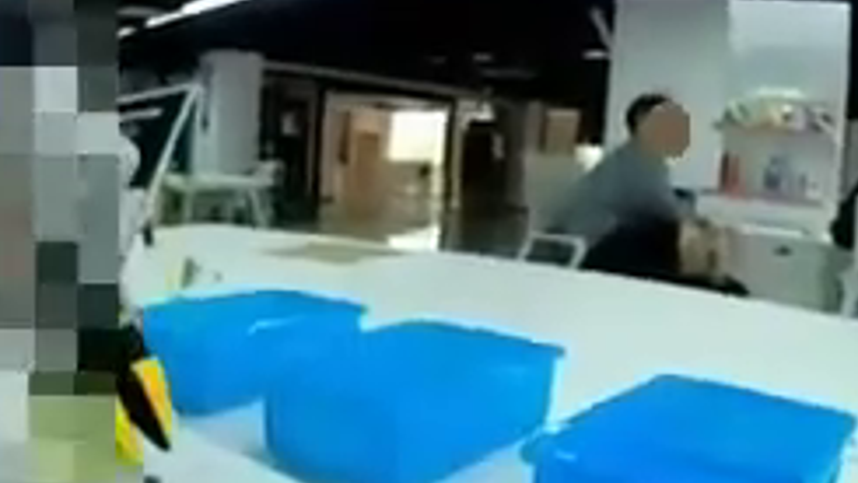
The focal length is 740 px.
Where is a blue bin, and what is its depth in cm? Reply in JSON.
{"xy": [383, 414], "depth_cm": 36.2}
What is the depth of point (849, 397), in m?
0.602
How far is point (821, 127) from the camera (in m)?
3.658
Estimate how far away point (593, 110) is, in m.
4.638
